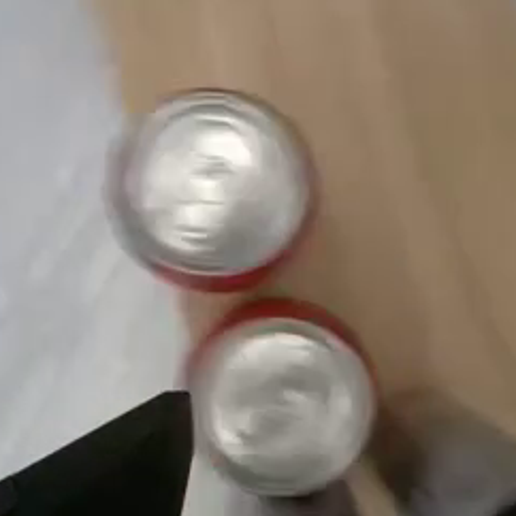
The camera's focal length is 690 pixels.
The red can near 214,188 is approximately 2in in width.
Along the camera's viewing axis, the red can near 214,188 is 8in out.
